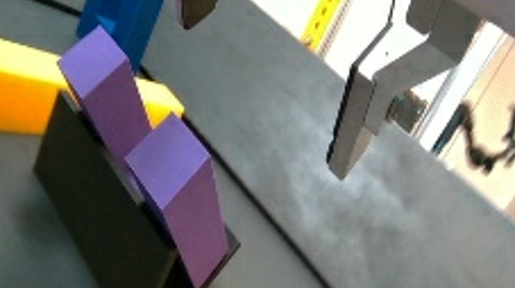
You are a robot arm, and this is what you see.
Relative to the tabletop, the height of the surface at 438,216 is 11 cm.
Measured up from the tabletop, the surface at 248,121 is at 5 cm.
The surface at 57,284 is 0 cm above the tabletop.
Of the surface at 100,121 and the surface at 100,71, the surface at 100,71 is higher.
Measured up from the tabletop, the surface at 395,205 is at 9 cm.
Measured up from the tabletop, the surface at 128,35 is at 5 cm.
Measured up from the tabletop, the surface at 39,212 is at 0 cm.
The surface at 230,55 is 8 cm above the tabletop.
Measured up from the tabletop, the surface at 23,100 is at 2 cm.
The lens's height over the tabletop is 15 cm.
